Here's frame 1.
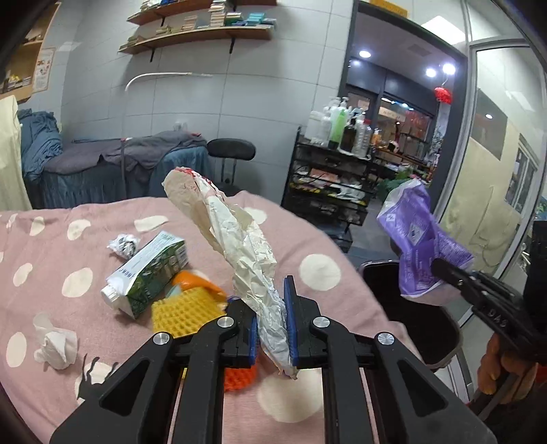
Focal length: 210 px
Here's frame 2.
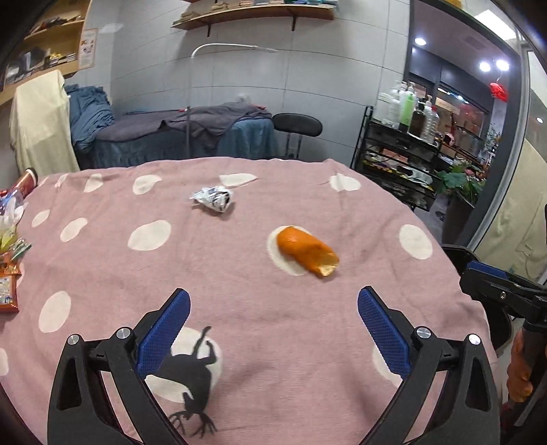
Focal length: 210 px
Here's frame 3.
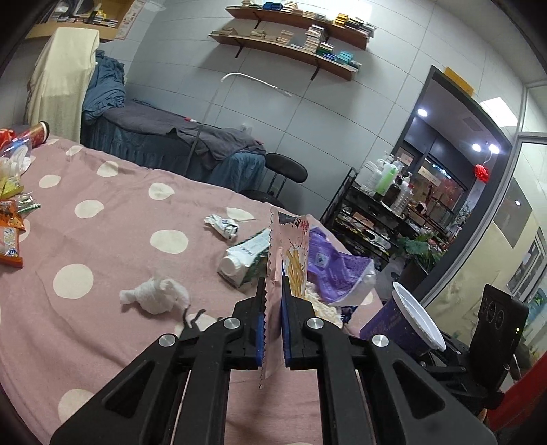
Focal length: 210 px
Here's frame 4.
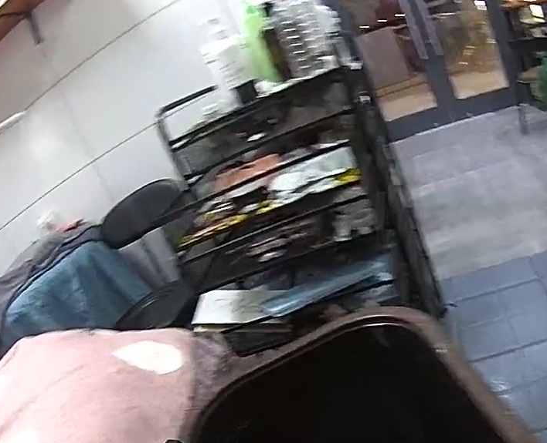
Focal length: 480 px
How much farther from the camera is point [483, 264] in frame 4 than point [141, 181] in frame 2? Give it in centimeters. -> 128.9 centimetres
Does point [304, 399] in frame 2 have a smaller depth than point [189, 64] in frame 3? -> yes
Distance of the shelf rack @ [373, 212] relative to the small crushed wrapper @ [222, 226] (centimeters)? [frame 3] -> about 82.7 centimetres
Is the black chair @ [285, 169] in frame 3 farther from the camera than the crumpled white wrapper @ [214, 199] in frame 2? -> yes
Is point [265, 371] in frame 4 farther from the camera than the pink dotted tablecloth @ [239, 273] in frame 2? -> yes
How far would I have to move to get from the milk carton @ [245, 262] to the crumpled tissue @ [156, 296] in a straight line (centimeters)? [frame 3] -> about 13.2 centimetres
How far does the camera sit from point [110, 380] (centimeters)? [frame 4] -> about 37.4 centimetres
